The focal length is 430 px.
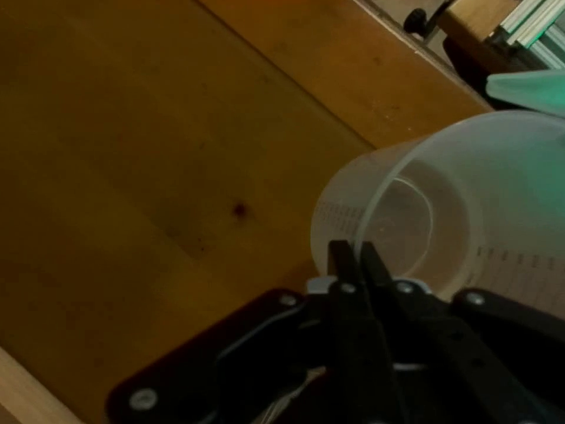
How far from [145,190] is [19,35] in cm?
16.8

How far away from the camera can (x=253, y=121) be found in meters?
0.343

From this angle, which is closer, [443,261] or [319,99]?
[443,261]

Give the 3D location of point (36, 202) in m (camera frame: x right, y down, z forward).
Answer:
(-0.199, -0.008, 0.346)

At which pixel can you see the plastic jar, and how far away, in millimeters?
(538, 206), 204 millimeters

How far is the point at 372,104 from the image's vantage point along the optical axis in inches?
13.39

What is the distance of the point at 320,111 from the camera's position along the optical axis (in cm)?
34.1

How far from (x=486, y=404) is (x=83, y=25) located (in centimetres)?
38.8

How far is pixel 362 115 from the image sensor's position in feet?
1.115

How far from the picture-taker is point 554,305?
19.7 centimetres

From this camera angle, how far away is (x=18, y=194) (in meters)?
0.347

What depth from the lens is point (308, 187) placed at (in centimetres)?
33.9

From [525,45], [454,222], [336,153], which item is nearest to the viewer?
[454,222]

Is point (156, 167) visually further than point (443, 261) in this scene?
Yes

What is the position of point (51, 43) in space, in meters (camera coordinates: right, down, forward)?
(-0.190, -0.138, 0.352)

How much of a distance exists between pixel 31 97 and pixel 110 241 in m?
0.135

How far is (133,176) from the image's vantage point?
344 millimetres

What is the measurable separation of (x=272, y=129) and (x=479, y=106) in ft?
0.531
